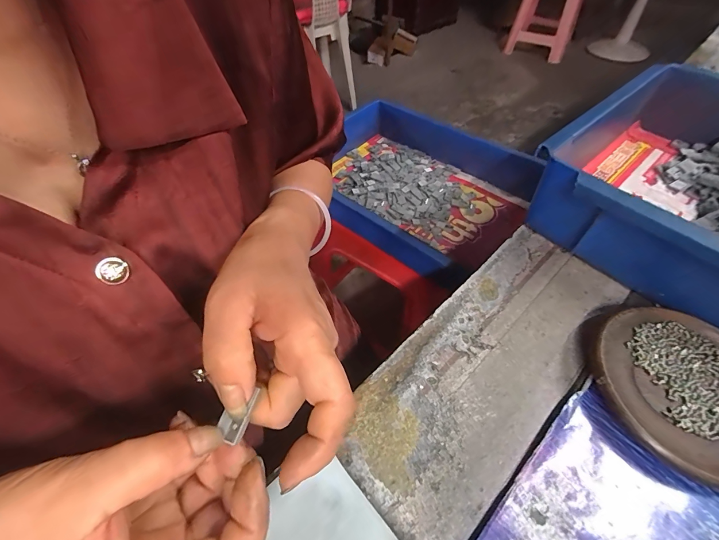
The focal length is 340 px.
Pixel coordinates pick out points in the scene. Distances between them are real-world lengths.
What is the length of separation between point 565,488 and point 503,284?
144mm

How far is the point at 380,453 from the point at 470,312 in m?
0.124

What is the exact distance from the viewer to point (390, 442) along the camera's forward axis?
0.689ft

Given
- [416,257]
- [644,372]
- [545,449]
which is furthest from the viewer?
[416,257]

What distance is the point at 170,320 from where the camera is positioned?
20.6 cm

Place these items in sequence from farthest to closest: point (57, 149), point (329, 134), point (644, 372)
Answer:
1. point (329, 134)
2. point (644, 372)
3. point (57, 149)

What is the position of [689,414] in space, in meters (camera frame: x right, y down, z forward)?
(0.210, 0.092, 0.213)

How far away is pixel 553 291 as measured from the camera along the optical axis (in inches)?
10.93

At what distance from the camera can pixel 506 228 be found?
55.2cm

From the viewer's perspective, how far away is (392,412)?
8.67 inches

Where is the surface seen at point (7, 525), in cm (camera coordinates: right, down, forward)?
(-12.2, 8.8, 11.6)

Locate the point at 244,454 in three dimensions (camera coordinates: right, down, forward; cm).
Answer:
(-5.7, 9.0, 16.5)

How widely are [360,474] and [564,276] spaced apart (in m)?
0.228

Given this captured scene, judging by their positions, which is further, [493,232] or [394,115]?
[394,115]

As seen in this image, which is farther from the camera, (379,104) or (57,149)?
(379,104)

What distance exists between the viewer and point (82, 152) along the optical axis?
0.180m

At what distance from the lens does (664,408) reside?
0.216 meters

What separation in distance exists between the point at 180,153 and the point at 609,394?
30.4 centimetres

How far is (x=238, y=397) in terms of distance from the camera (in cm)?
16.4

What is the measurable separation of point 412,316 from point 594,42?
8.428ft

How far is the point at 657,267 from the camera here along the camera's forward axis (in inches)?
9.63

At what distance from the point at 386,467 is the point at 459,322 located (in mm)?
115

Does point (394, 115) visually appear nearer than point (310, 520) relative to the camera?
No
